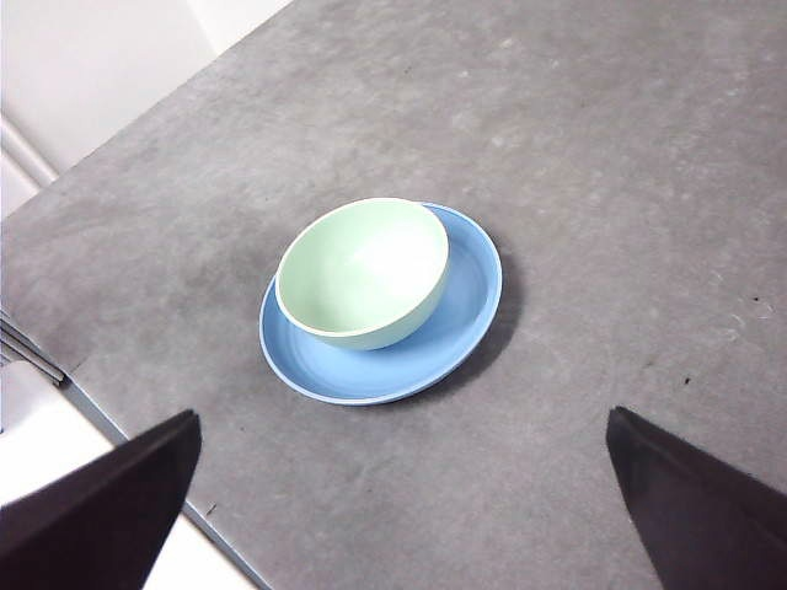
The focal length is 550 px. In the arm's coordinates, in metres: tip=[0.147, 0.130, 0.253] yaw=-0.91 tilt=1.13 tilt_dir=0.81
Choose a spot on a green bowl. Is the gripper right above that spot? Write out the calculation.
Green bowl: at (362, 269)
Going straight down, the gripper lands: below the image
Gap right in the image ≈ -0.102 m
Gap up in the image ≈ 0.272 m
Image right, in the arm's axes = (cos(yaw), sin(yaw)) = (cos(-0.91), sin(-0.91)) = (0.614, -0.790)
Image up, in the arm's axes = (-sin(yaw), cos(yaw)) = (0.790, 0.614)
Move = gap right · image right + gap up · image up = -0.102 · (0.614, -0.790) + 0.272 · (0.790, 0.614) = (0.152, 0.248) m
Goal = tip + move = (0.147, 0.130) + (0.152, 0.248) = (0.299, 0.378) m
Length of the move = √(0.152² + 0.248²) = 0.291 m
Lined up (within 0.02 m)? 0.291 ≥ 0.02, so no
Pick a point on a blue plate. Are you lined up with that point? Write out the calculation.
Blue plate: at (474, 288)
Going straight down, the gripper lands: below the image
Gap right in the image ≈ -0.010 m
Gap up in the image ≈ 0.238 m
Image right, in the arm's axes = (cos(yaw), sin(yaw)) = (cos(-0.91), sin(-0.91)) = (0.614, -0.790)
Image up, in the arm's axes = (-sin(yaw), cos(yaw)) = (0.790, 0.614)
Move = gap right · image right + gap up · image up = -0.010 · (0.614, -0.790) + 0.238 · (0.790, 0.614) = (0.182, 0.154) m
Goal = tip + move = (0.147, 0.130) + (0.182, 0.154) = (0.329, 0.284) m
Length of the move = √(0.182² + 0.154²) = 0.238 m
Lined up (within 0.02 m)? 0.238 ≥ 0.02, so no
